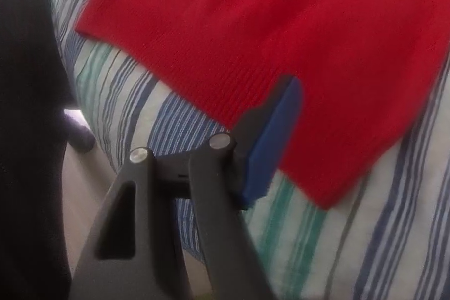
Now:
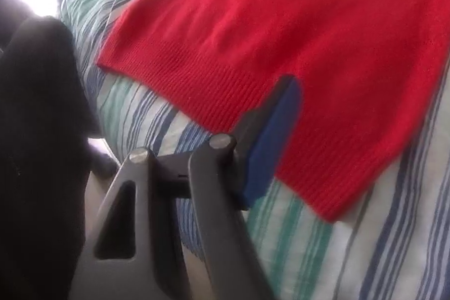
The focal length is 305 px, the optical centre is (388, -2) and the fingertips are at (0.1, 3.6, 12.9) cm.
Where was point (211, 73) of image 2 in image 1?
[196, 40]
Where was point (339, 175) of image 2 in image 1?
[334, 157]
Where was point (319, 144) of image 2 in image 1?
[313, 122]
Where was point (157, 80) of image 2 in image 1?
[137, 47]
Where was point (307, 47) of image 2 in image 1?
[302, 15]
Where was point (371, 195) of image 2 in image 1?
[368, 180]
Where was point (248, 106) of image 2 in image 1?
[236, 76]
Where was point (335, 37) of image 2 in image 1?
[333, 6]
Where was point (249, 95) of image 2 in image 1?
[237, 64]
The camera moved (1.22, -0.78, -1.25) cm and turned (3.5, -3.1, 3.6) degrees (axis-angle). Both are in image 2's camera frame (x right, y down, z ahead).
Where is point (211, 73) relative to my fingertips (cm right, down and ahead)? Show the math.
Same point in image 1: (196, 40)
Lens distortion: too large to triangulate
Estimated depth: about 18.6 cm
Right of the camera: about -12.6 cm
Down from the camera: about 5.3 cm
From the fingertips = (right, down, depth) - fingertips = (-12.6, 5.3, 18.6) - (0.1, 3.6, 12.9) = (-12.7, 1.7, 5.7) cm
Between the fingers? no
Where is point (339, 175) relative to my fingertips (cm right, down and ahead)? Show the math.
Same point in image 1: (334, 157)
Lens distortion: too large to triangulate
Estimated depth: about 13.8 cm
Right of the camera: about -2.6 cm
Down from the camera: about 9.2 cm
From the fingertips = (right, down, depth) - fingertips = (-2.6, 9.2, 13.8) - (0.1, 3.6, 12.9) = (-2.7, 5.6, 0.9) cm
Between the fingers? no
